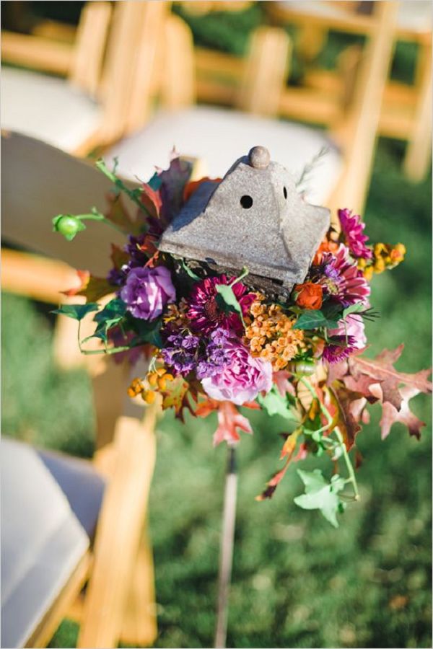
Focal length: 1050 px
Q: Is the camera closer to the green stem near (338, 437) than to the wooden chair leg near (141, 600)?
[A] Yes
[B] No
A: [A] Yes
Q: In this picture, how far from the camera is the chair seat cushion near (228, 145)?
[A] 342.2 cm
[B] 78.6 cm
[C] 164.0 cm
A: [C] 164.0 cm
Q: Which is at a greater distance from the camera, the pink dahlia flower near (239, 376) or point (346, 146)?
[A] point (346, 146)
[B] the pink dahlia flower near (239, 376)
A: [A] point (346, 146)
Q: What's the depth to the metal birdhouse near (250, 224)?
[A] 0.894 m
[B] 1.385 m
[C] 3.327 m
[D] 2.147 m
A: [A] 0.894 m
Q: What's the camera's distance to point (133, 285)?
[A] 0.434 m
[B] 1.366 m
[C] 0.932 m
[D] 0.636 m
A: [C] 0.932 m
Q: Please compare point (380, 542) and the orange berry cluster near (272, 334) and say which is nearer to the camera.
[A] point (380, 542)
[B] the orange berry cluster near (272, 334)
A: [B] the orange berry cluster near (272, 334)
